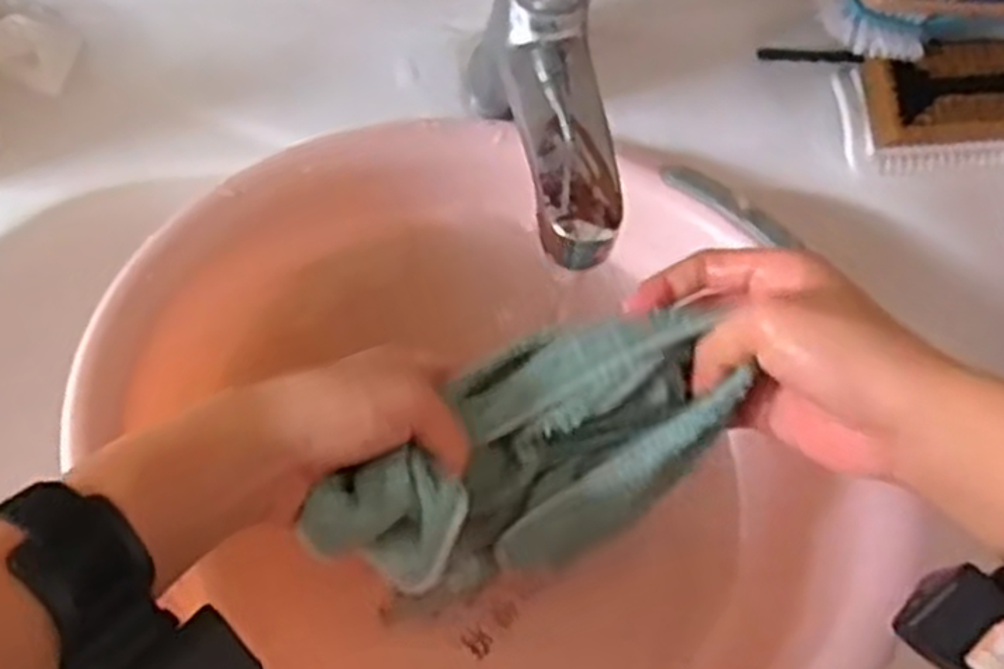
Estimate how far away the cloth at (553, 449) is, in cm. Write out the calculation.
Edges: (305, 544), (724, 313)
Real size ~ 19.3 cm
Apparent size = sqrt((724 - 305)**2 + (544 - 313)**2) = 478 px
Focal length ~ 1050 px
Distance = focal length * real size / apparent size = 1050 * 19.3 / 478 = 42.4 cm
